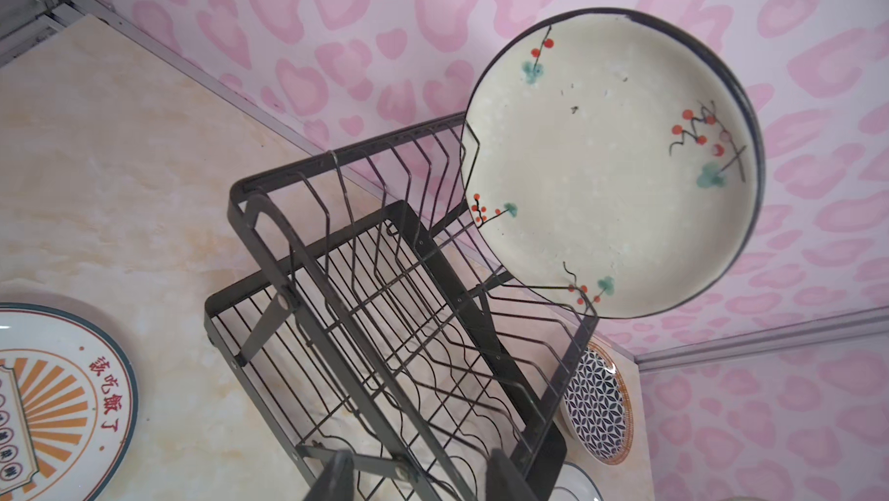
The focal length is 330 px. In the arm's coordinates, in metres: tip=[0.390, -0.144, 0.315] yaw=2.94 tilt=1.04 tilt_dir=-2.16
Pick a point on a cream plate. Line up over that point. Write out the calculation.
Cream plate: pixel (47, 375)
Where the gripper would land: (254, 457)
Error right in the image ≈ -0.169 m
Error up in the image ≈ 0.056 m
Image right, in the arm's axes = (cos(yaw), sin(yaw)) = (cos(2.94), sin(2.94)) = (-0.980, 0.200)
Image up, in the arm's axes = (-sin(yaw), cos(yaw)) = (-0.200, -0.980)
Move = error right × image right + error up × image up = -0.169 × (-0.980, 0.200) + 0.056 × (-0.200, -0.980) = (0.154, -0.089) m
Target = tip + move = (0.390, -0.144) + (0.154, -0.089) = (0.544, -0.233) m
Length of the move = √(0.154² + (-0.089)²) = 0.178 m
Lined up already (within 0.02 m)? 0.178 ≥ 0.02, so no
